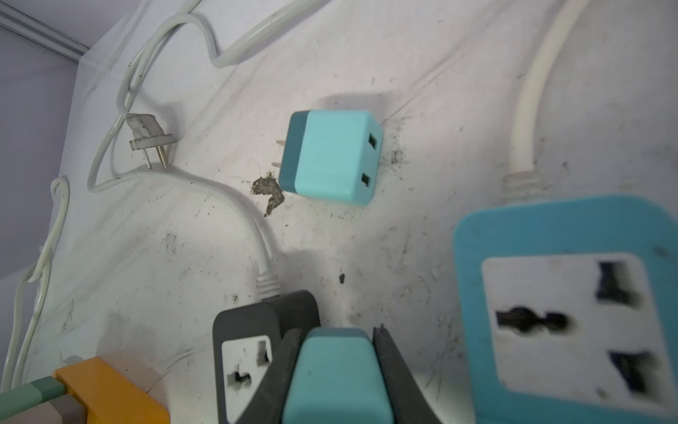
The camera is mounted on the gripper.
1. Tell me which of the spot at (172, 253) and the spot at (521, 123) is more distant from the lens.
The spot at (172, 253).
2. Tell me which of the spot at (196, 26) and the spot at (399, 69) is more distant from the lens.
The spot at (196, 26).
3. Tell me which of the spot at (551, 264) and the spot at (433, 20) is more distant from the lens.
The spot at (433, 20).
